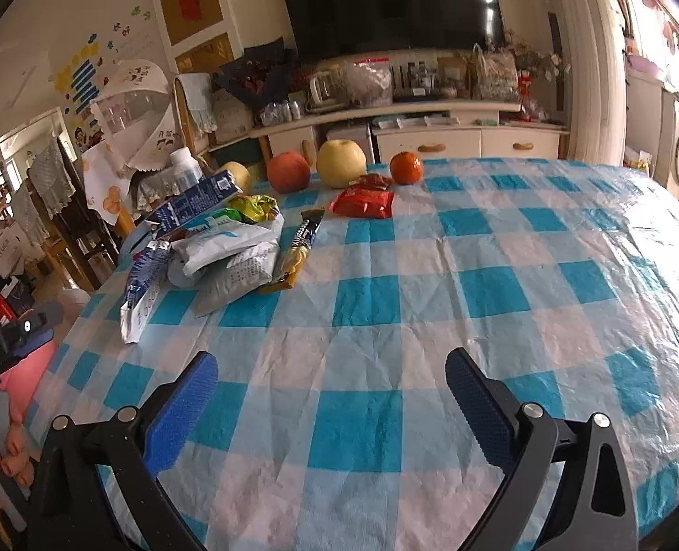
<question>In the actual world, the spot at 554,257 is how far from the red packet at 363,199? [inches]</question>
<answer>~9.5 in</answer>
<question>I'm trying to figure out if the spot at 117,144 or the spot at 409,349 is closer to the camera. Which?</question>
<answer>The spot at 409,349</answer>
<question>Find the real distance, not the image one, between the pear at 341,157 and the spot at 172,108. [inches]</question>
<answer>~49.7 in</answer>
<question>At which pixel can you see a snack bar wrapper, and how far away, in inches?</question>
<answer>297,245, 11.7 in</answer>
